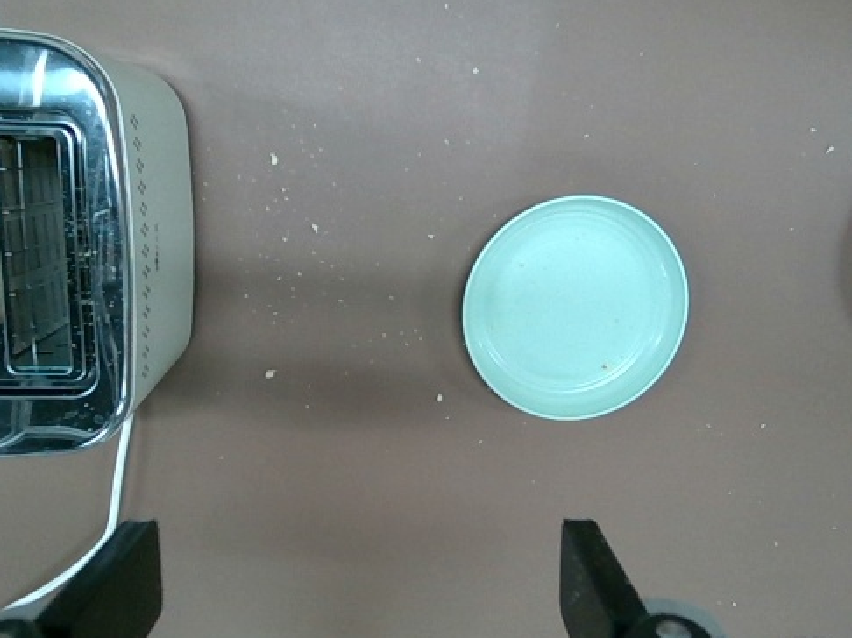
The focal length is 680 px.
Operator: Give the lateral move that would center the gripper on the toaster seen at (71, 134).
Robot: 17.5 cm left
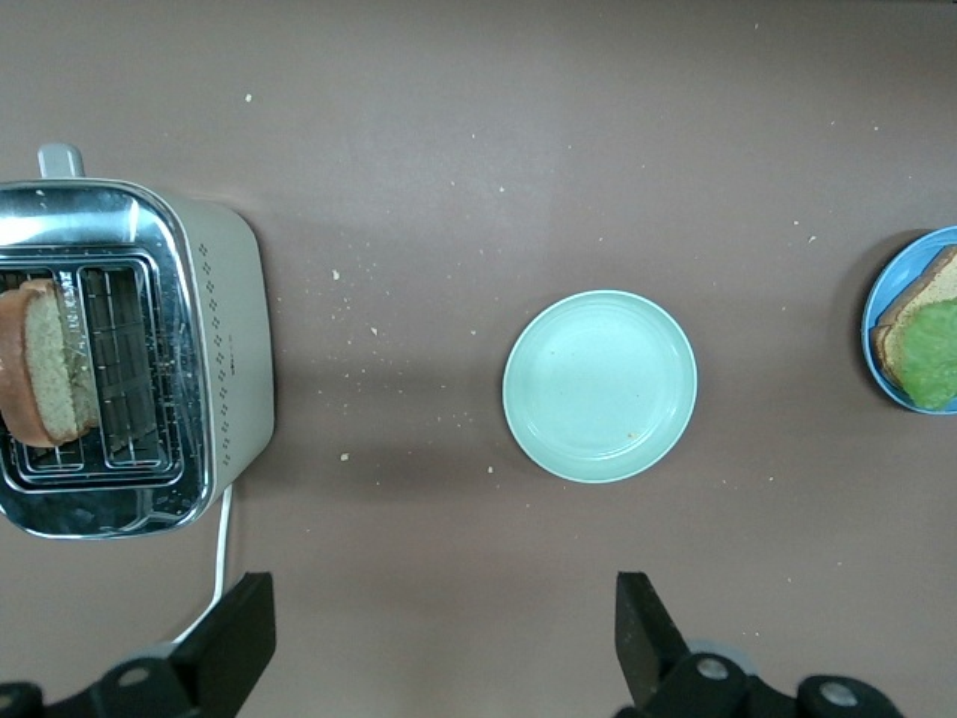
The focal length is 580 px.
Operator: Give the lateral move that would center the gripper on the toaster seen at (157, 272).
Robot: 20.5 cm left
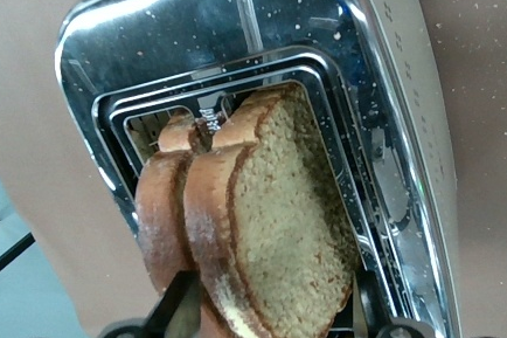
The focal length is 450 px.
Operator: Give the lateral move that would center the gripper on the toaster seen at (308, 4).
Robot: 1.2 cm right
